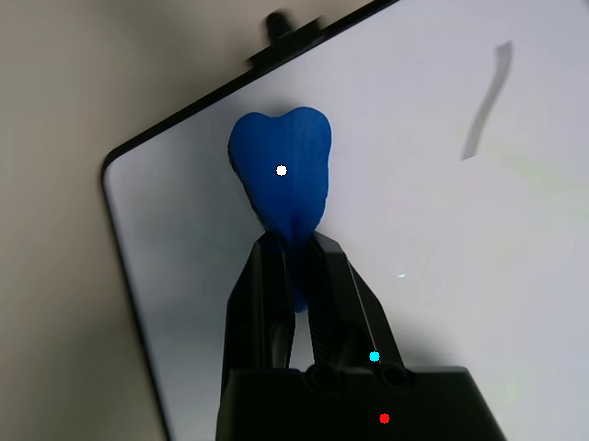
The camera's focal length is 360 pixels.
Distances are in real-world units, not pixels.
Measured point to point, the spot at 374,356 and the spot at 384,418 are 19 millimetres apart.
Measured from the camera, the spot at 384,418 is 62 millimetres away.
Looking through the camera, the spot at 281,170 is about 135 millimetres away.
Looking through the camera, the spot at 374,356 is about 80 millimetres away.
